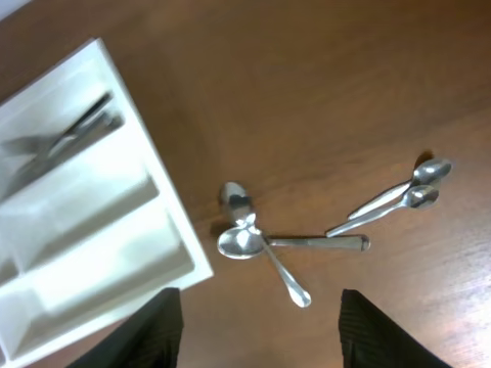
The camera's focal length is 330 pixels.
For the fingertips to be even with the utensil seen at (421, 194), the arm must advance 287 millimetres.
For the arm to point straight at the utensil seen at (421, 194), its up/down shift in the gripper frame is 107 millimetres down.
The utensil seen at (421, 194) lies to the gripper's right.
